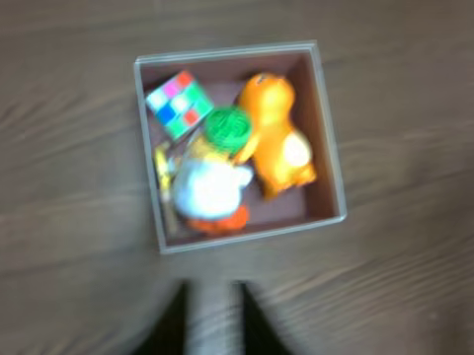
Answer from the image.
The arm's lateral step to align the jaws with the container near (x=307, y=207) is 12 centimeters right.
Compared with the fingertips, the orange toy animal sits off to the side by 7 centimeters right.
From the lens, the orange toy animal is about 35 centimeters away.
Along the gripper's pointing direction, the container lies ahead of the fingertips by 29 centimeters.
